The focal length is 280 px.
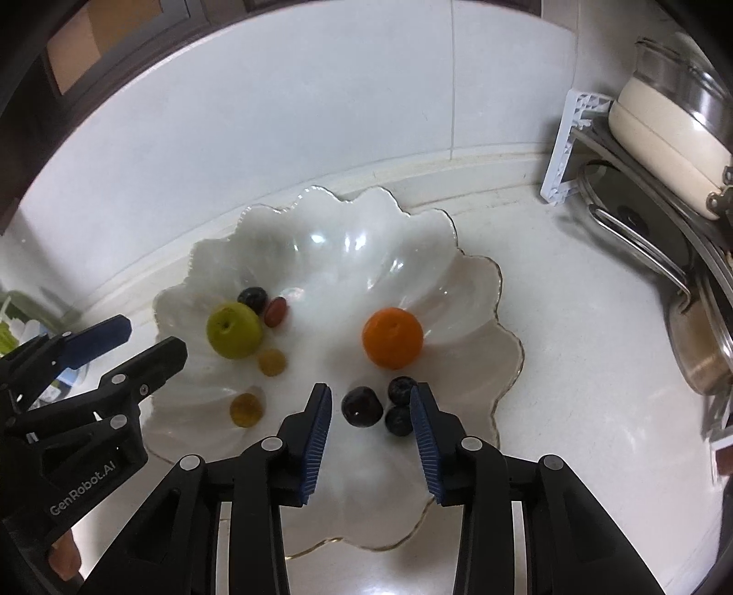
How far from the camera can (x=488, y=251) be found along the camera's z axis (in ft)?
0.90

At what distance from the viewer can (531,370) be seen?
20.7 cm

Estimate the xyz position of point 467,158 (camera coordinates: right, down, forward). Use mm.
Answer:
(114, -187, 286)

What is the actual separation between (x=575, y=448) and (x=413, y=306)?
7.36 inches

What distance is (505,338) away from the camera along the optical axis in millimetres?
158

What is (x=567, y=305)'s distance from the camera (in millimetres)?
232

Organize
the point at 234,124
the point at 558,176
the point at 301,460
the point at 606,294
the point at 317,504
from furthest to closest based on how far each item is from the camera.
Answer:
the point at 558,176
the point at 606,294
the point at 234,124
the point at 317,504
the point at 301,460

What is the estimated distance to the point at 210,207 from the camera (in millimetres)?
250

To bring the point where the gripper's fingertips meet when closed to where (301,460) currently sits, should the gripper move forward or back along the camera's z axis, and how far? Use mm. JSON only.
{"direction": "back", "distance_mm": 56}

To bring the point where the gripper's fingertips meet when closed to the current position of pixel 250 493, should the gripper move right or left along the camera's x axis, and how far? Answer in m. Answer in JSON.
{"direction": "left", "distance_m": 0.031}

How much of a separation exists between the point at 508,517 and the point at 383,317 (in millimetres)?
160

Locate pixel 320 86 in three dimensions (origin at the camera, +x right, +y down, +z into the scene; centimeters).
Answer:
(-4.4, -19.9, 18.3)

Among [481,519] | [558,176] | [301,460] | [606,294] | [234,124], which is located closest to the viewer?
[481,519]

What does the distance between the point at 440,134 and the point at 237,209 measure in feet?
0.77

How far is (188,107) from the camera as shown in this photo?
0.15m

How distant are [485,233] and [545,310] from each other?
10.9cm

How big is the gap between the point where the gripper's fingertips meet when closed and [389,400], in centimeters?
7.9

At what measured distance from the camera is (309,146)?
23.4 cm

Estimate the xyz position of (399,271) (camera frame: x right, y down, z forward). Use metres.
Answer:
(0.024, -0.037, 0.239)

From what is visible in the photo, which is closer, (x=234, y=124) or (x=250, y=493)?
(x=250, y=493)

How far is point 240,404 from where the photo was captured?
193 mm

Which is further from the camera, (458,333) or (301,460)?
(458,333)

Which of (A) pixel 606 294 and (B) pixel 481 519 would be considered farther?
(A) pixel 606 294

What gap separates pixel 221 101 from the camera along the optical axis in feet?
0.54

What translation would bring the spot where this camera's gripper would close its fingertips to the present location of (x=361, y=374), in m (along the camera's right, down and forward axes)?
(-0.009, 0.010, 0.088)

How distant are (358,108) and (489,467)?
0.28 meters

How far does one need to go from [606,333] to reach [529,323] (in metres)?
0.09
